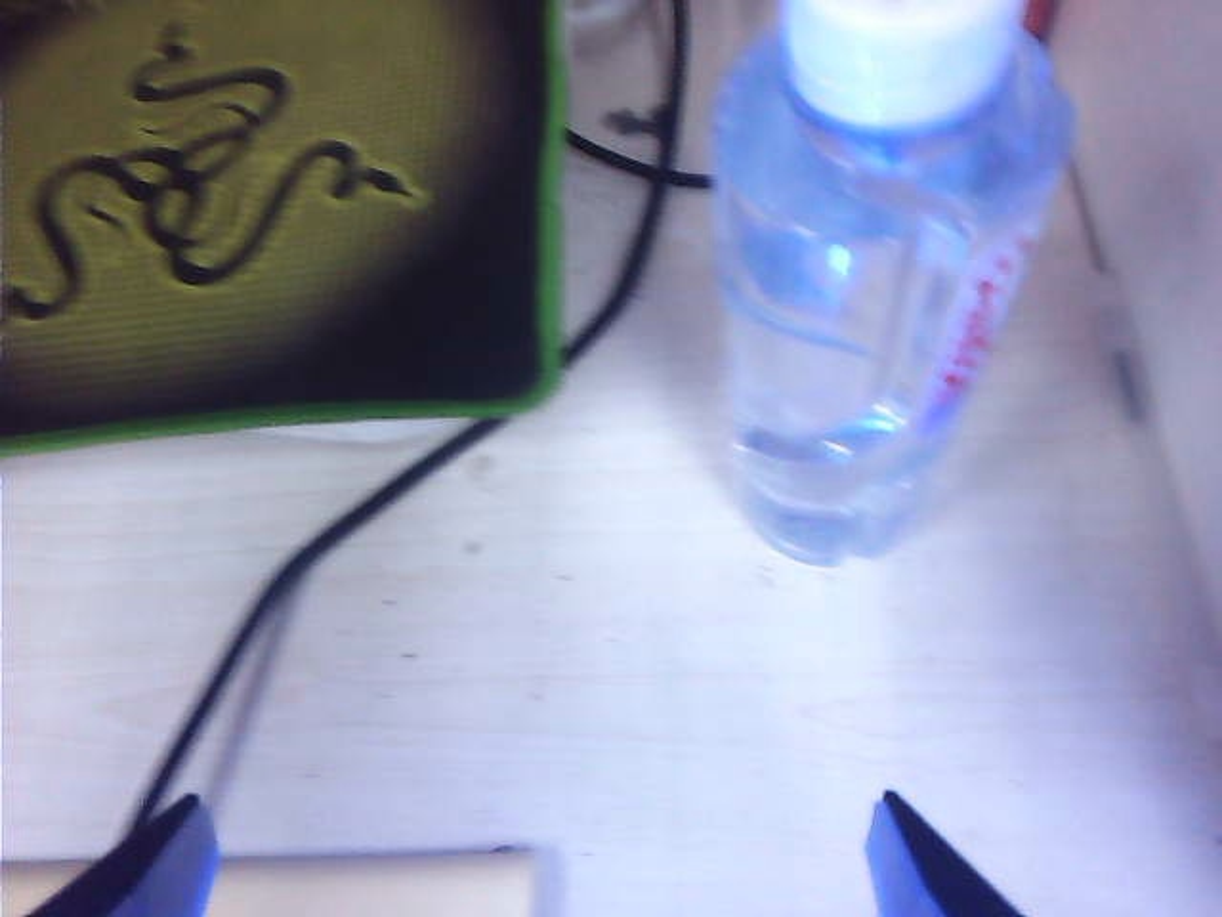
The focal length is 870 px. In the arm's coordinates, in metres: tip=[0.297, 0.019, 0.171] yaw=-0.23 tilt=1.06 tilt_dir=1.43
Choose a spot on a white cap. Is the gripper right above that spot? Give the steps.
White cap: at (898, 46)
Spot straight below the gripper: (683, 883)
Offset right in the picture ~ 0.047 m
Offset up in the picture ~ 0.088 m
Picture right, in the arm's axes = (cos(yaw), sin(yaw)) = (cos(-0.23), sin(-0.23)) = (0.974, -0.228)
Picture up, in the arm's axes = (-sin(yaw), cos(yaw)) = (0.228, 0.974)
Move = offset right * picture right + offset up * picture up = 0.047 * (0.974, -0.228) + 0.088 * (0.228, 0.974) = (0.066, 0.075) m
Target = tip + move = (0.297, 0.019) + (0.066, 0.075) = (0.363, 0.094) m
Length of the move = sqrt(0.066**2 + 0.075**2) = 0.100 m
Lined up (within 0.02 m)? 0.100 >= 0.02, so no
